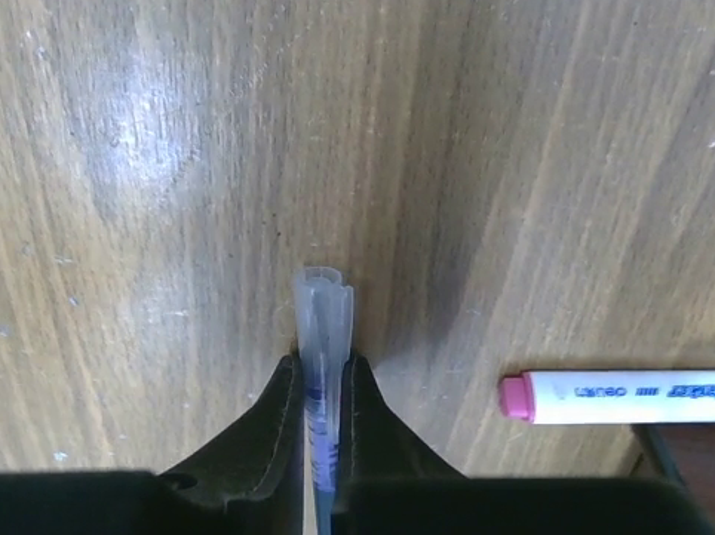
range to the point at (622, 433) - 15.9 cm
range to the point at (516, 360) - 14.9 cm
range to the point at (426, 34) - 11.4 cm
range to the point at (499, 14) - 11.2 cm
range to the point at (281, 193) - 13.0 cm
range to the point at (430, 332) - 14.5 cm
camera depth of the point at (132, 105) - 12.2 cm
real distance the point at (281, 193) to the point at (132, 105) - 3.5 cm
